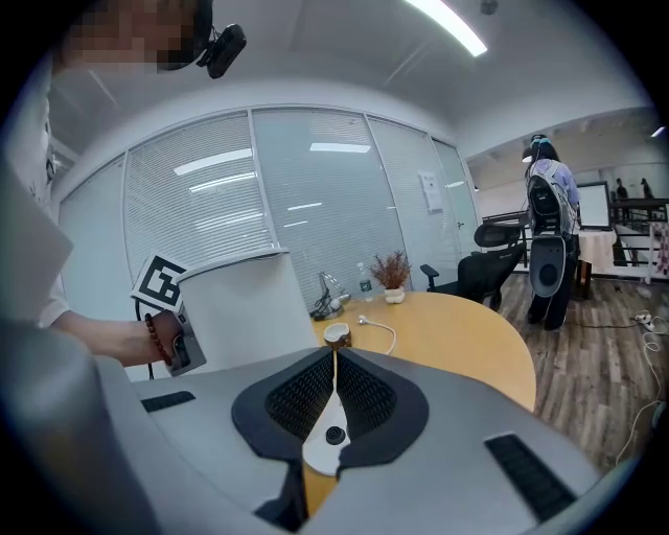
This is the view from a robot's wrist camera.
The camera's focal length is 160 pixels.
Prompt: Could you tell me how far apart the spot at pixel [345, 333] and the spot at pixel [453, 159] really are? In cm, please. Just the number.
Response: 296.8

Prompt: How far back from the lens is the spot at pixel [324, 291]? In cm, please. Just the number.
Response: 84.7

Prompt: Estimate the distance from the camera to the spot at pixel [345, 333]. In cm, please. Just the number.
Response: 51.3

Prompt: How far from the camera would you say the spot at pixel [448, 308] is? In cm, please. Just the number.
Response: 55.9

